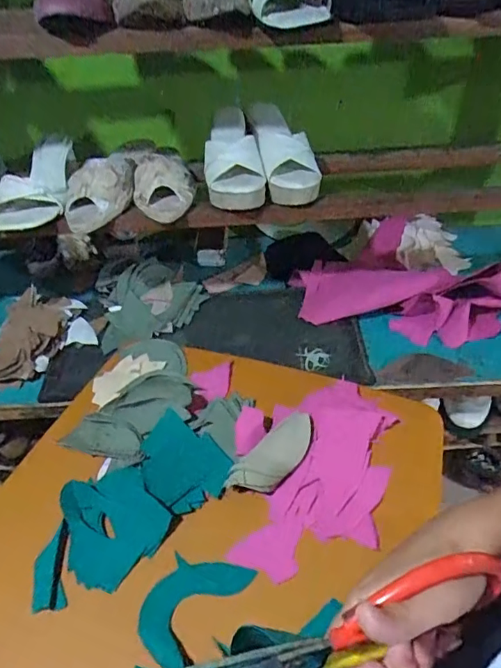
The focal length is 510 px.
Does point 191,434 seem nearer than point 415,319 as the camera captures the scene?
Yes

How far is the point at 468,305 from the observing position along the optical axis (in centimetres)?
91.3

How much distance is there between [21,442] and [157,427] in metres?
0.57

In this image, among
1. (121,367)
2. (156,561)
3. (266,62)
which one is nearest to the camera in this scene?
(156,561)

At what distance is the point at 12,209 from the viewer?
0.79 metres

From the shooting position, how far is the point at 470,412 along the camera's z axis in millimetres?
1007

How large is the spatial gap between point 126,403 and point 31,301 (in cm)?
41.8

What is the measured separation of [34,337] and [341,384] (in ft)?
1.84

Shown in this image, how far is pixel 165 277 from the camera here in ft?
3.34

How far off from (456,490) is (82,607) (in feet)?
3.88

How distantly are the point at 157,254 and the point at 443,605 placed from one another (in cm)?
97.8

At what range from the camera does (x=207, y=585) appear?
0.51 m

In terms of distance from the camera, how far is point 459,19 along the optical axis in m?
0.57

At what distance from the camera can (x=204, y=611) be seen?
1.616ft

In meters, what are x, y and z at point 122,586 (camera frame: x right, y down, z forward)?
(-0.129, 0.255, 0.516)

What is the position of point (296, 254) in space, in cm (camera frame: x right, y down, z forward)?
(10.5, -18.3, 117.4)

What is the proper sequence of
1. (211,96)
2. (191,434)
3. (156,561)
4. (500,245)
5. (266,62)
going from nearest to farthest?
1. (156,561)
2. (191,434)
3. (266,62)
4. (211,96)
5. (500,245)

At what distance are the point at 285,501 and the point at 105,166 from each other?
53.7 centimetres

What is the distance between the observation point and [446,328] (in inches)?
35.71

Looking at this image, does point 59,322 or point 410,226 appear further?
point 410,226

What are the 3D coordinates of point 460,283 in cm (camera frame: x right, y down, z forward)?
(36.7, -8.8, 89.4)

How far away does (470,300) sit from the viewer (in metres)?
0.91

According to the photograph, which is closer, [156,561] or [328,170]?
[156,561]
